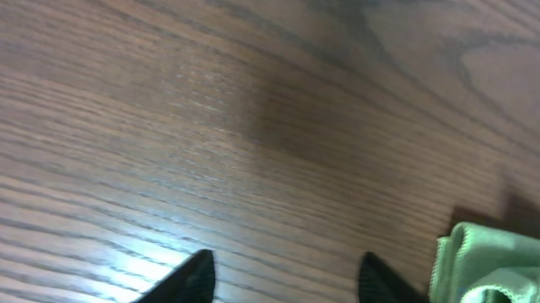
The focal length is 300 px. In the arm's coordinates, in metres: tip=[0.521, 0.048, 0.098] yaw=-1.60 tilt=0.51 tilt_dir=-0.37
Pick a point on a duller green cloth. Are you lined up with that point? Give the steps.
Duller green cloth: pixel (501, 284)
Going straight down, the gripper lands at: (253, 214)
Error right in the picture ≈ 0.145 m
Error up in the picture ≈ -0.037 m
Picture right, in the arm's axes = (cos(yaw), sin(yaw)) = (cos(-1.60), sin(-1.60)) = (-0.029, -1.000)
Picture up, in the arm's axes = (-sin(yaw), cos(yaw)) = (1.000, -0.029)
Move = error right × picture right + error up × picture up = 0.145 × (-0.029, -1.000) + (-0.037) × (1.000, -0.029) = (-0.041, -0.144) m
Goal = tip + move = (0.521, 0.048) + (-0.041, -0.144) = (0.480, -0.096) m
Length of the move = √((-0.041)² + (-0.144)²) = 0.150 m
Lined up (within 0.02 m)? 0.150 ≥ 0.02, so no
